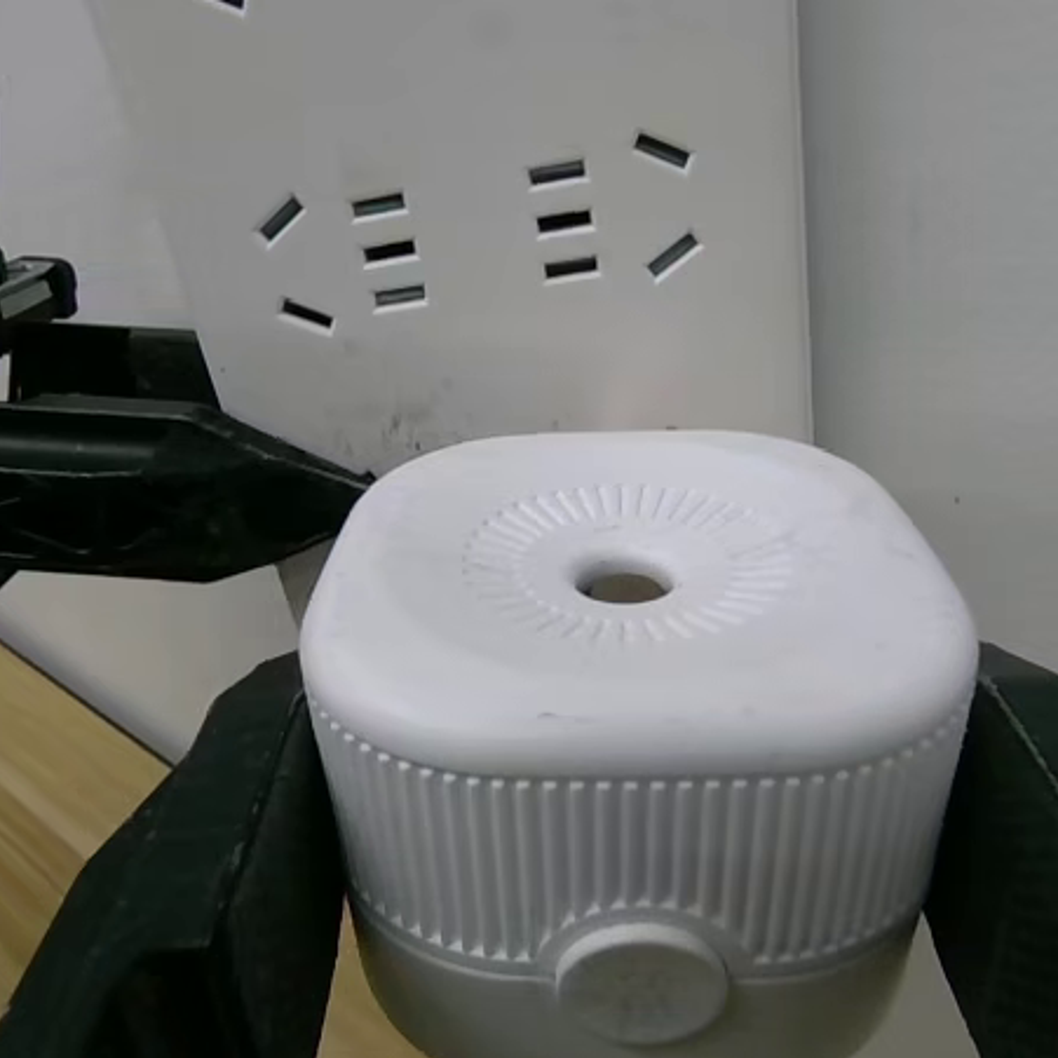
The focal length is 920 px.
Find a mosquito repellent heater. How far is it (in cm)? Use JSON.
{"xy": [634, 704], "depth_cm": 6.4}
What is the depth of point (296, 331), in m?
0.127
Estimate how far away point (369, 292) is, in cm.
12.2
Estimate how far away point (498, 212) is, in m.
0.116
